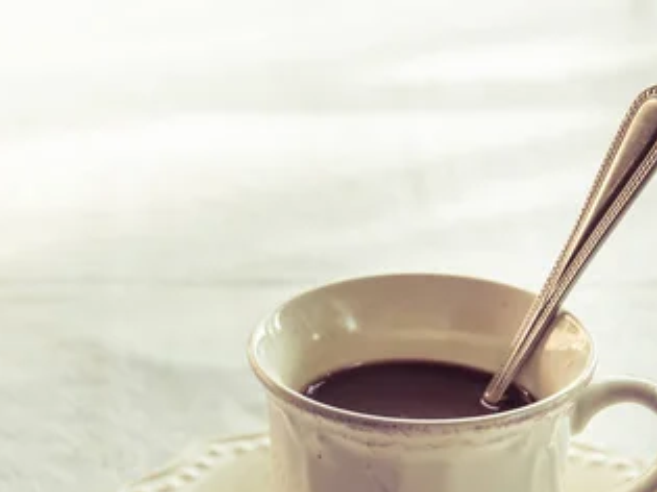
Tell me how far into the scene the silver spoon near (x=599, y=213) sits, measured from the camera.
Answer:
54.2 centimetres
From where this photo was taken, how far away is the cup handle near (x=645, y=478)?
Answer:
55.7 centimetres
How much distance lies between the cup handle near (x=645, y=478) and the cup rim near (x=418, y=424), point to point?
Answer:
7.1 centimetres
What distance separates the white coffee cup near (x=432, y=480) from the camera?
Answer:
52.7 centimetres
